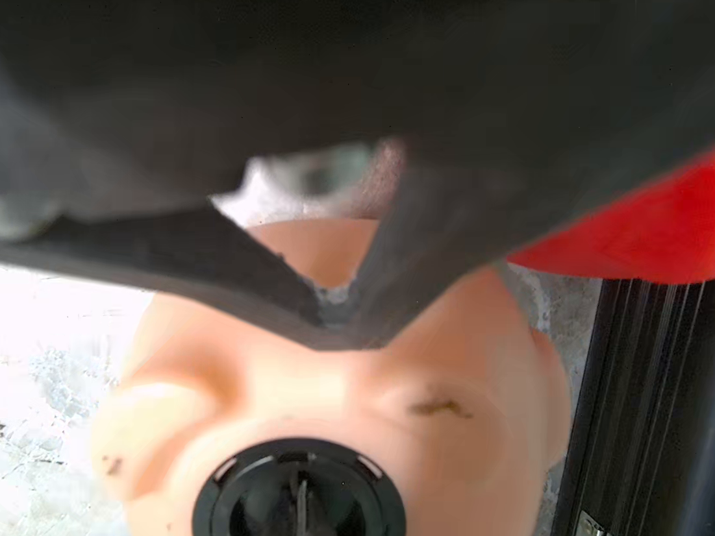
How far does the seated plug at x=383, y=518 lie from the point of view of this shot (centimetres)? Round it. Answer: 9
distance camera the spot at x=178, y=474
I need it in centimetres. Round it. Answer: 9
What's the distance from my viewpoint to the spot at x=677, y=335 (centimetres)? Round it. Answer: 20
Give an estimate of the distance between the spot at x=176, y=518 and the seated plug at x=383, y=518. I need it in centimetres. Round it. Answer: 4
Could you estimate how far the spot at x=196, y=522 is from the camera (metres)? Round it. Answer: 0.09
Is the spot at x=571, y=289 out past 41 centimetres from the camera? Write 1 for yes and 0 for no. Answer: 0
